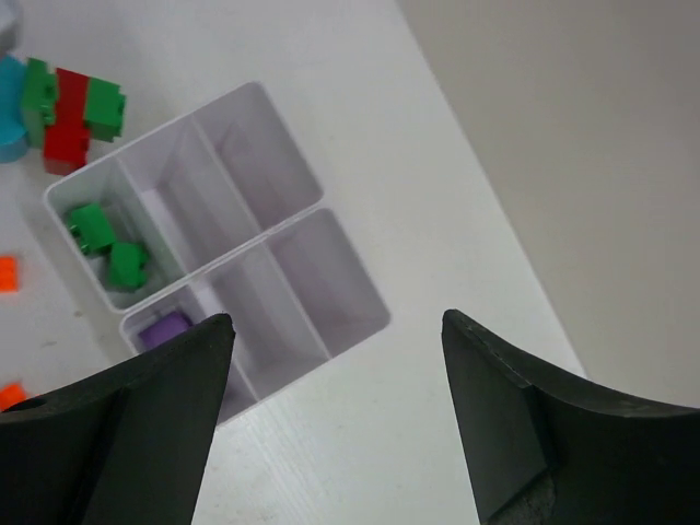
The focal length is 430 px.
Query: If one sentence says the green brick at 103,115 is not left of centre and another says the green brick at 103,115 is not right of centre, which sentence is wrong, the first or the second?
Result: the first
Query: Suppose a robot drags the green brick at 103,115 a little to the left. Relative to the image, is that away from the centre or toward the centre?
Result: away from the centre
Query: To push the white tray at 217,191 off the farther of the photo's left and right edges, which side of it do I poke, right or left?
Result: left
